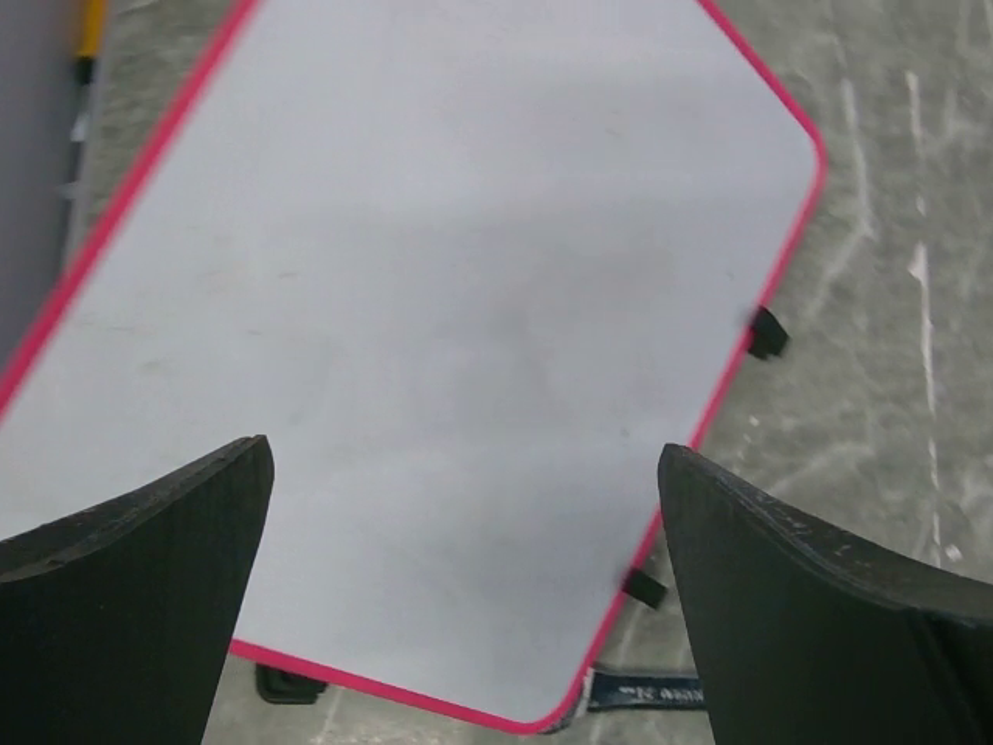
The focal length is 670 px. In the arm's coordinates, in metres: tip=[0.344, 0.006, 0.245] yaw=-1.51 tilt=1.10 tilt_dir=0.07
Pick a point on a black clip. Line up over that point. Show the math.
Black clip: at (770, 337)
Spot straight below the gripper: (480, 486)
Offset right in the image ≈ 0.152 m
Offset up in the image ≈ 0.082 m
Image right, in the arm's axes = (cos(yaw), sin(yaw)) = (cos(-1.51), sin(-1.51)) = (0.061, -0.998)
Image up, in the arm's axes = (-sin(yaw), cos(yaw)) = (0.998, 0.061)
Move = offset right * image right + offset up * image up = 0.152 * (0.061, -0.998) + 0.082 * (0.998, 0.061) = (0.091, -0.147) m
New position = tip + move = (0.344, 0.006) + (0.091, -0.147) = (0.435, -0.141) m
Distance to move = sqrt(0.091^2 + (-0.147)^2) = 0.173 m
Lined up already (within 0.02 m)? 0.173 >= 0.02, so no
